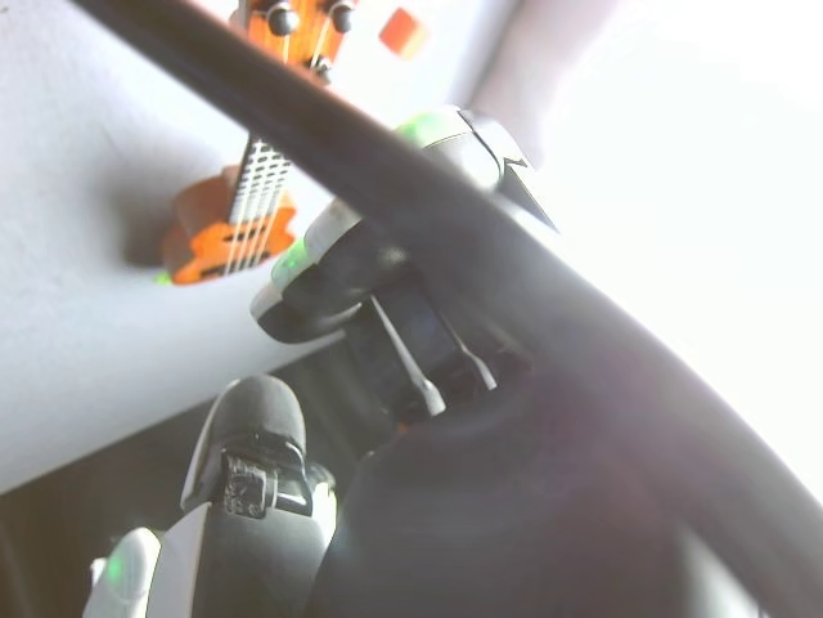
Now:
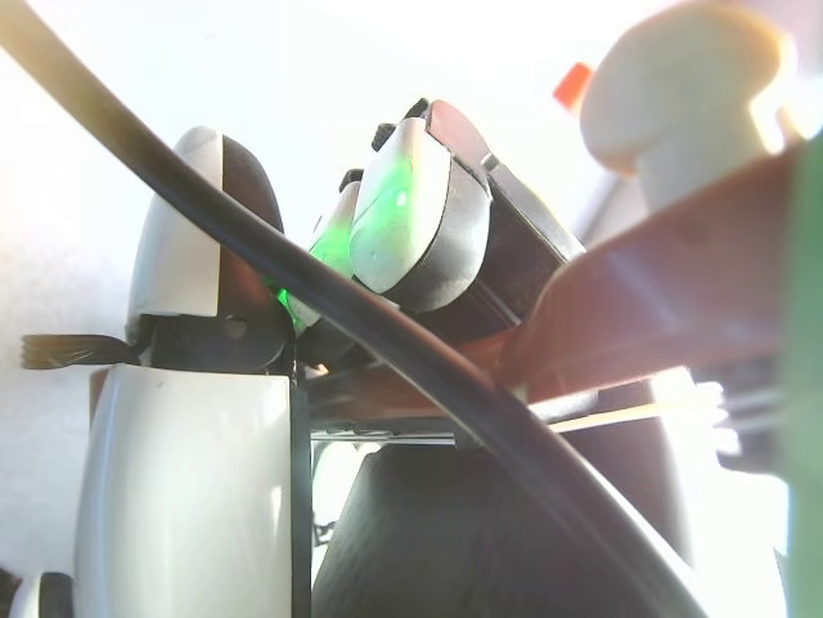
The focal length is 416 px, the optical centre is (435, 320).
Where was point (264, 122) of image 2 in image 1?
[85, 77]
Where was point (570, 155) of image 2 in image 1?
[409, 91]
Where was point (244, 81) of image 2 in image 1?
[58, 44]
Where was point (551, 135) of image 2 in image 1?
[385, 75]
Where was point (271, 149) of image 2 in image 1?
[98, 100]
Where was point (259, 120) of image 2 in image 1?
[79, 76]
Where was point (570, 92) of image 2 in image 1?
[397, 37]
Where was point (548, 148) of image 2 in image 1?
[385, 86]
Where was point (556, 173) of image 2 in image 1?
[397, 107]
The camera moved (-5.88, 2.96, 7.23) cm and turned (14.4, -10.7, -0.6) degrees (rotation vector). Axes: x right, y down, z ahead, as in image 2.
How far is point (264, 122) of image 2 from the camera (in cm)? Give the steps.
In image 1: (85, 77)
Lens distortion: too large to triangulate
Estimated depth ≈ 21.7 cm
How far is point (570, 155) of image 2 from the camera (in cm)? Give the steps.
In image 1: (409, 91)
Lens distortion: small
With the camera's turn undone = (409, 91) rotated by (-14.4, 10.7, 0.6) degrees = (488, 212)
Shift in x = 488 - 570 = -82 px
Pixels from centre = 488 - 435 = 53 px
Depth = (focal length * move right - pixels from centre * move ahead) / shift = (416 * (-5.88) - 53 * 7.23) / (-82) = (-2446.08 - 383.19) / (-82) = -2829.27 / (-82) = 34.5 cm
